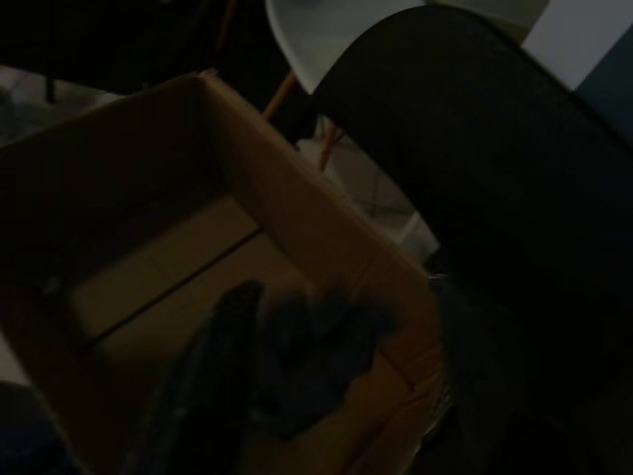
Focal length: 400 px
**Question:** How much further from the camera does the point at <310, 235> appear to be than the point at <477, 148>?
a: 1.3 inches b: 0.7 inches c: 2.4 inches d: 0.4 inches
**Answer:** c

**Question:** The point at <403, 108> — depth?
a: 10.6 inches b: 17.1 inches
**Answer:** b

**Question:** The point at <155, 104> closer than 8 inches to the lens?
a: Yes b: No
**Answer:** b

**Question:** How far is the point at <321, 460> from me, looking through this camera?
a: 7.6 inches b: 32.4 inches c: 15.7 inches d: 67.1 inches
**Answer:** c

